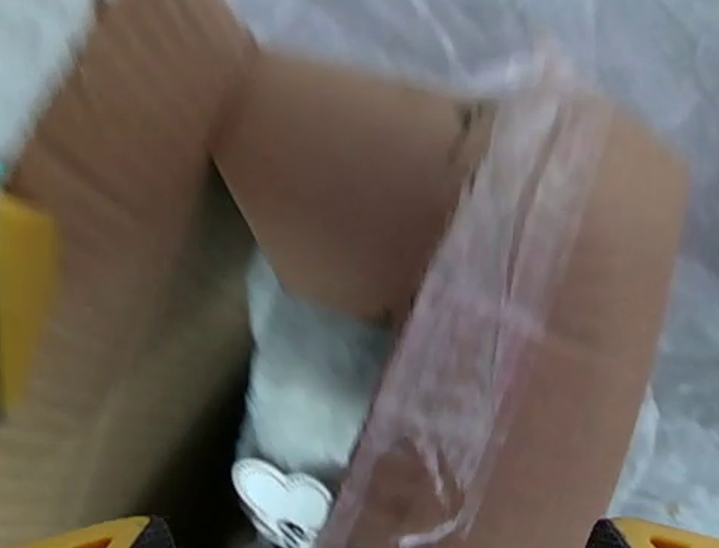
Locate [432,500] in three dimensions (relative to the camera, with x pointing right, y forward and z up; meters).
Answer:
(0.015, 0.128, -0.048)

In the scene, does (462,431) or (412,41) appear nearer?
(462,431)

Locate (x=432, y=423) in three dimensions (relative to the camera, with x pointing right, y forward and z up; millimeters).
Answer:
(15, 128, -31)

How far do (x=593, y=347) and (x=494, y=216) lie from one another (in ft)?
0.13

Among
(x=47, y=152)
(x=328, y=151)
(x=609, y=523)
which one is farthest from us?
(x=328, y=151)

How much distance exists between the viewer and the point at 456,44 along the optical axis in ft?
1.17

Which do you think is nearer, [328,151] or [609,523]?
[609,523]

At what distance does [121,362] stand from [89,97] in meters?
0.07

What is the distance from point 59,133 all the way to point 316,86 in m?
0.08

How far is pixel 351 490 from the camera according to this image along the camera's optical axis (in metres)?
0.12

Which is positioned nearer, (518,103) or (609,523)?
(609,523)

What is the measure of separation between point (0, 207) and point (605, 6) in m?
0.38

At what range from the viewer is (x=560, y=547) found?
13.3 centimetres

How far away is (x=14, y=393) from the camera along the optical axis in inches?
3.67

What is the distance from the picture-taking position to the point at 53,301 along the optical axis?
0.12 meters

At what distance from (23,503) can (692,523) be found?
0.30 metres

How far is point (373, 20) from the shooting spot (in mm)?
366

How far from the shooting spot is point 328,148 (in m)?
0.17

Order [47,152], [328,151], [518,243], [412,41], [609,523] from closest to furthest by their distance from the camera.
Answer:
[609,523] → [47,152] → [518,243] → [328,151] → [412,41]

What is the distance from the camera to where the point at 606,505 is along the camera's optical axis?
0.14 meters

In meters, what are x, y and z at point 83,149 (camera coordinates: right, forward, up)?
(-0.058, 0.122, 0.025)

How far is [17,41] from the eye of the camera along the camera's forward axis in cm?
39.5

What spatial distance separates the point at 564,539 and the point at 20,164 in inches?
5.60
